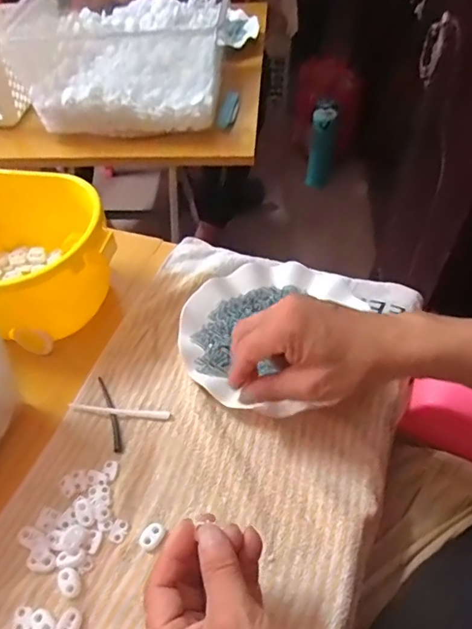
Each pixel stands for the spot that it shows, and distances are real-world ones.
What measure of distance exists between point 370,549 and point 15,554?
29.3cm

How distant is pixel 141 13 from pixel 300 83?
0.960 meters

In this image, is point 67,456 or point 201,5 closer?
point 67,456

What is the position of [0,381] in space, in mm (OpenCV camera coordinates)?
(-200, 57, 391)

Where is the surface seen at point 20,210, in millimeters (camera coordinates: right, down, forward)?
(-241, -111, 548)

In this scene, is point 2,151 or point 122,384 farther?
point 2,151

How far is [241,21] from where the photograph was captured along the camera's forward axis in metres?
1.000

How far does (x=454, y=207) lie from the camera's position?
61.43 inches

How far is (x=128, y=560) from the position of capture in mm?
335

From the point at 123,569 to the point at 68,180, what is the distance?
0.381 metres

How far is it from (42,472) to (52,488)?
0.079ft

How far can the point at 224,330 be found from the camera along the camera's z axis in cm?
47.4

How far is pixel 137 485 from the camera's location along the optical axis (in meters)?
0.380

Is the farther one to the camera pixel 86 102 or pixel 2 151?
pixel 2 151

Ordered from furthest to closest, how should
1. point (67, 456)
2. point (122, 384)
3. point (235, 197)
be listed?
1. point (235, 197)
2. point (122, 384)
3. point (67, 456)

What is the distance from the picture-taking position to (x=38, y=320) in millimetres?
452

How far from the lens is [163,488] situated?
377 mm

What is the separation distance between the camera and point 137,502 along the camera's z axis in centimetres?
37.0

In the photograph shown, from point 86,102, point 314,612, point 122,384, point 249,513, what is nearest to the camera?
point 314,612

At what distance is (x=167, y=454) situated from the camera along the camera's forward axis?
1.309 feet

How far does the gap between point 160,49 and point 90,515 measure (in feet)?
2.329

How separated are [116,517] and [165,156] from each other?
0.560m

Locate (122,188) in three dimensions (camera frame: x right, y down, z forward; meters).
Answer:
(-0.305, -0.322, 1.333)
